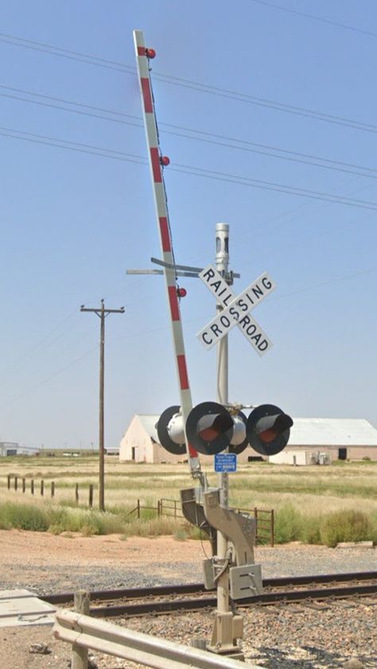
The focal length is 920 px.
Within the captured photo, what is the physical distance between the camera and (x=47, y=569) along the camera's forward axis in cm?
1783

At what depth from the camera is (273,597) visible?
1327 cm

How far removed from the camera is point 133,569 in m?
18.5

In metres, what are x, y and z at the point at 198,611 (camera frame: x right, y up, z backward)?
(0.13, -3.65, -12.16)

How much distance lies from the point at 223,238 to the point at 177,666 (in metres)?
4.78

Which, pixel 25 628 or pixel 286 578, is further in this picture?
pixel 286 578

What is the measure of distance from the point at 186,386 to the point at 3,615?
4148mm

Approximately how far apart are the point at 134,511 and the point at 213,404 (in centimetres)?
2346

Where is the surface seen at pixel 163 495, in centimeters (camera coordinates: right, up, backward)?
(-105, -674, -3844)

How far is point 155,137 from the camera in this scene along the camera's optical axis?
9.09 m

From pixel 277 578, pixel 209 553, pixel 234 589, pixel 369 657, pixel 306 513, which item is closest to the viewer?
pixel 234 589

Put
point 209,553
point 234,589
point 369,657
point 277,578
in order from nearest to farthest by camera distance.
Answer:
point 234,589 → point 369,657 → point 277,578 → point 209,553

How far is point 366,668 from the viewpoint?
370 inches

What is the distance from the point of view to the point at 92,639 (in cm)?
667

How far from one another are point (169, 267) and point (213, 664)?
4380 mm

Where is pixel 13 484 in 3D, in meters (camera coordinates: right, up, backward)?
(-10.88, -9.27, -57.12)

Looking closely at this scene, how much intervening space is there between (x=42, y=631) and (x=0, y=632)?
0.46 m

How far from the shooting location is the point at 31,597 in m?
12.3

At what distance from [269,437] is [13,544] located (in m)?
15.4

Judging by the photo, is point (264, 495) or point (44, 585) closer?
point (44, 585)

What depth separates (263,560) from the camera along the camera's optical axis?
20.2 metres

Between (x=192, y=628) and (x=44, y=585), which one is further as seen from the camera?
(x=44, y=585)

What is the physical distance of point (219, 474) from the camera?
8445 mm
